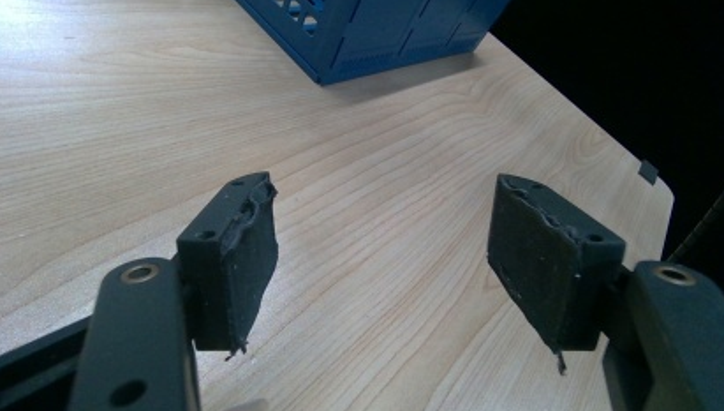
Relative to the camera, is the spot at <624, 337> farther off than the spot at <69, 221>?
No
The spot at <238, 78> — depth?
24.2 cm
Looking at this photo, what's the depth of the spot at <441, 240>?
23.1 cm
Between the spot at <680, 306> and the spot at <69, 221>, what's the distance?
19.0 cm
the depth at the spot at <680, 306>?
6.1 cm
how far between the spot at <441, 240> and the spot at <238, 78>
16.3 cm
